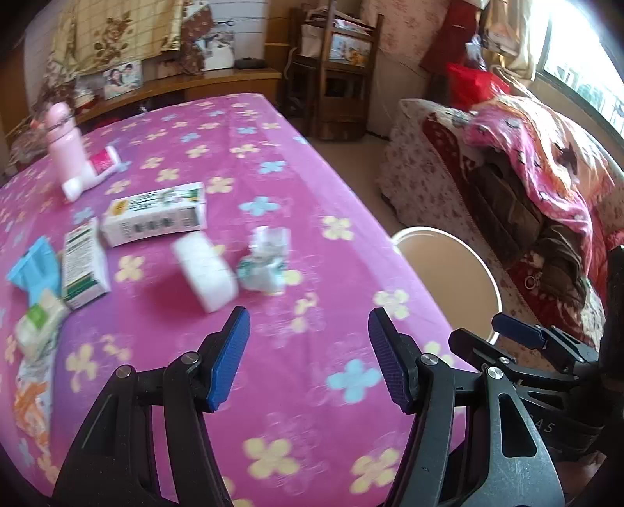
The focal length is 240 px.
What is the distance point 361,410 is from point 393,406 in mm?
28

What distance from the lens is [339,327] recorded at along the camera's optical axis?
0.648 ft

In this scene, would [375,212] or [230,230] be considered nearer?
[230,230]

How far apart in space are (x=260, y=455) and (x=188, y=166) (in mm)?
370

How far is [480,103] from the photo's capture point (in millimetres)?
614

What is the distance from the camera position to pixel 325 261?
0.786ft

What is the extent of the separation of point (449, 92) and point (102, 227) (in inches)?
47.57

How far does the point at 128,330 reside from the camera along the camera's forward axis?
16.2cm

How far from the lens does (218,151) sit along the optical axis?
351 mm

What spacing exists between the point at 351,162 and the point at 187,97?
1.00 meters

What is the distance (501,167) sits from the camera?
17.51 inches

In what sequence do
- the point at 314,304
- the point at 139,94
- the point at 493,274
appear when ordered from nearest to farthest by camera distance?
1. the point at 314,304
2. the point at 493,274
3. the point at 139,94

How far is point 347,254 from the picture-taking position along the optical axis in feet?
0.82

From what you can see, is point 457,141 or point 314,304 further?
point 457,141

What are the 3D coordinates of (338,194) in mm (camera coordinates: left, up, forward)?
(-39, 80, 313)

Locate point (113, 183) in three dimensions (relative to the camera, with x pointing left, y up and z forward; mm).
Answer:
(313, 114, 278)

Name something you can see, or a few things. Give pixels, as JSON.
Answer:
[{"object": "blanket-heaped sofa", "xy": [519, 164]}, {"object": "window", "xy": [580, 74]}]

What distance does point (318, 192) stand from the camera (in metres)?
0.31
